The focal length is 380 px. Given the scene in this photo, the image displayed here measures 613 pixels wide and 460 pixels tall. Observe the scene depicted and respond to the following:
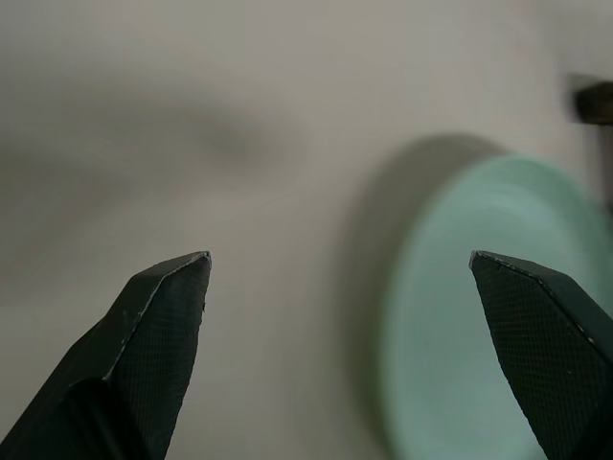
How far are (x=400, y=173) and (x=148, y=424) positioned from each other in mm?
142

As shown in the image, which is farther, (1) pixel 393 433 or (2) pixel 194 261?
(1) pixel 393 433

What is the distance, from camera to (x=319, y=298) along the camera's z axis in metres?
0.149

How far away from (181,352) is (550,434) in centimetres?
7.4

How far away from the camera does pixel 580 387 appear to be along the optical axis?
0.205ft

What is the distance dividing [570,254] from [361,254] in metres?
0.162

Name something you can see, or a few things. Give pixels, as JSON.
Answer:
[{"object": "green plate", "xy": [450, 326]}]

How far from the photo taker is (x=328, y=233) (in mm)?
154

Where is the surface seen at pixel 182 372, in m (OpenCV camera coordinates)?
(-0.027, 0.030, 0.081)

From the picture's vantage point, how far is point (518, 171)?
0.208 m

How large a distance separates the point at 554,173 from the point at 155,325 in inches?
9.18

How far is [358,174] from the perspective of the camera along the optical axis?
0.163 meters

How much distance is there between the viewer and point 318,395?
0.144 m

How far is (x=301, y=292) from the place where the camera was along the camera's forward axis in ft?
0.477

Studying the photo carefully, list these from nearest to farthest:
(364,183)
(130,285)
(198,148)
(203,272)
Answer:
(130,285)
(203,272)
(198,148)
(364,183)

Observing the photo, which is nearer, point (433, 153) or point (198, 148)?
point (198, 148)

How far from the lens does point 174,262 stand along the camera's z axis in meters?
0.088

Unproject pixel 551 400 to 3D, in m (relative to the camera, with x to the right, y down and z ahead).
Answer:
(0.046, 0.031, 0.070)
